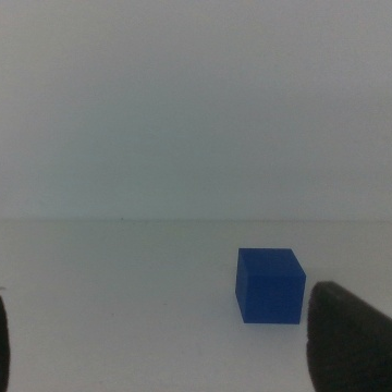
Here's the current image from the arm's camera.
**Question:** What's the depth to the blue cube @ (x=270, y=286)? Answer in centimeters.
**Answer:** 44.5 cm from the camera.

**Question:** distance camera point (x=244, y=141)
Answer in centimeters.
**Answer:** 62.7 cm from the camera.

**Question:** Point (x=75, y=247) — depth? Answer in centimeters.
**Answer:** I'd say 57.4 cm.

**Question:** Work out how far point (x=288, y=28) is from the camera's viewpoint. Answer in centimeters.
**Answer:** It's roughly 58.2 cm from the lens.

